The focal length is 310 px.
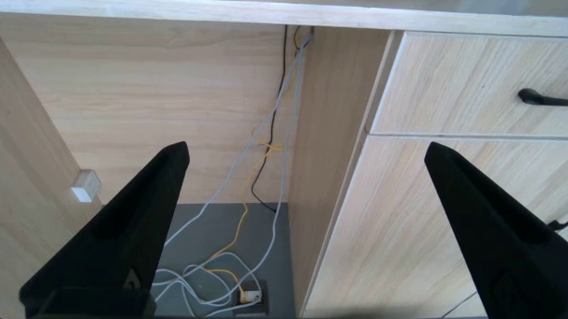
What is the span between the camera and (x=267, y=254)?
1.11m

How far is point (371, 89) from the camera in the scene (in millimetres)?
347

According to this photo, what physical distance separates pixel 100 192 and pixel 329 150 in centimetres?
97.2

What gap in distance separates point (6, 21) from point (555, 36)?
102.1 cm

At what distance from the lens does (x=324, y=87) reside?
0.59m

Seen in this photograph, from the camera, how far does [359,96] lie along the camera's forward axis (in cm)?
38.9

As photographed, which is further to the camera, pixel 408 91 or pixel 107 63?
pixel 107 63

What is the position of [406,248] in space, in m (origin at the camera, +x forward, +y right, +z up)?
(0.597, 0.236, -0.172)

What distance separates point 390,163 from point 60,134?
99.2 centimetres

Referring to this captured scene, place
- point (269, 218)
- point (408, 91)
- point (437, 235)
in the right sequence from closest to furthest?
point (408, 91) → point (437, 235) → point (269, 218)

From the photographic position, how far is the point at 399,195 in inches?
18.52

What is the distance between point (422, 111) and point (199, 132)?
768 mm

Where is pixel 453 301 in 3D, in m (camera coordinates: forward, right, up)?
(0.830, 0.455, -0.382)

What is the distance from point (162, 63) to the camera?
0.83m

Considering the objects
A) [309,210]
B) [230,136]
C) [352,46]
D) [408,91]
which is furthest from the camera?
[230,136]

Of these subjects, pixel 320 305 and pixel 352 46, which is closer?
pixel 352 46

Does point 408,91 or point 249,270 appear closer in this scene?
point 408,91

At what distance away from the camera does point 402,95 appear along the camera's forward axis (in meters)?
0.34

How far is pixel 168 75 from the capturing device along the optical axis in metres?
0.86

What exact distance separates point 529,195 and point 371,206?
0.25 metres

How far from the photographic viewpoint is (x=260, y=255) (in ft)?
3.62

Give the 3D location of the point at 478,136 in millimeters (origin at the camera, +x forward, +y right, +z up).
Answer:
(388, 242, 29)

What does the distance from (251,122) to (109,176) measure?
0.56 meters
